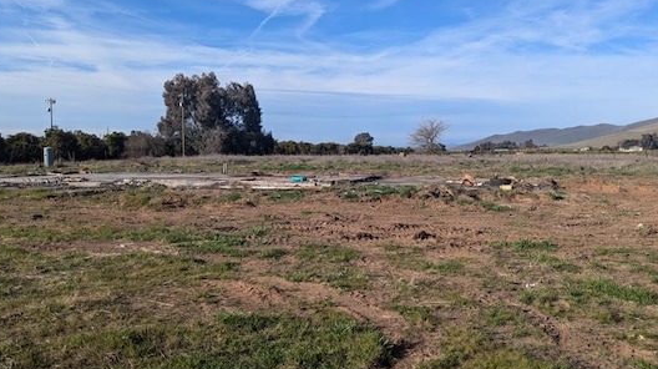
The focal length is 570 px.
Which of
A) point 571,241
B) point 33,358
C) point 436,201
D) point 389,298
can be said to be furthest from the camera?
point 436,201

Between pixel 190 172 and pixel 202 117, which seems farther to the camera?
pixel 202 117

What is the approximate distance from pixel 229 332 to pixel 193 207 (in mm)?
11235

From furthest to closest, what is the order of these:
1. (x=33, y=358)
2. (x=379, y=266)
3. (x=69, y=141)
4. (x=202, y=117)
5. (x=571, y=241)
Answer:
(x=202, y=117)
(x=69, y=141)
(x=571, y=241)
(x=379, y=266)
(x=33, y=358)

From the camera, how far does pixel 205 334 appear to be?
5282mm

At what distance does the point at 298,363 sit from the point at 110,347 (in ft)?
5.38

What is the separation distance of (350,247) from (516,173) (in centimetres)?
2198

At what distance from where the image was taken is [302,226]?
1233 centimetres

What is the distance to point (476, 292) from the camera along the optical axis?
271 inches

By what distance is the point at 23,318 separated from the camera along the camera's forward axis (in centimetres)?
572

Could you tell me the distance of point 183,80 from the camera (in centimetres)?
6694

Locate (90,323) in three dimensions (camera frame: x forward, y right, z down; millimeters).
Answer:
(5586, -2299, 1338)

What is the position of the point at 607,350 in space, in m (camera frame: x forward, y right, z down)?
(4.99, 2.44, 1.46)

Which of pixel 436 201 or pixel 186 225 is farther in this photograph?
pixel 436 201

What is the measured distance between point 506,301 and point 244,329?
3.04 meters

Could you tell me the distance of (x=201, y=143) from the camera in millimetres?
61757

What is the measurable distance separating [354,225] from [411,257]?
3.56 meters

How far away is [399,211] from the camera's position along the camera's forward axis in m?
15.4

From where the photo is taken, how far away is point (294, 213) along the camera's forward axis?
573 inches

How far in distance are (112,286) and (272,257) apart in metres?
2.63

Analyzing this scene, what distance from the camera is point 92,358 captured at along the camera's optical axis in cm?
470

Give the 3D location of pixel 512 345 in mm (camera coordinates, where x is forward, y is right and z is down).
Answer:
(5120, 1647, 1445)

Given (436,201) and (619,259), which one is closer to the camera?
(619,259)
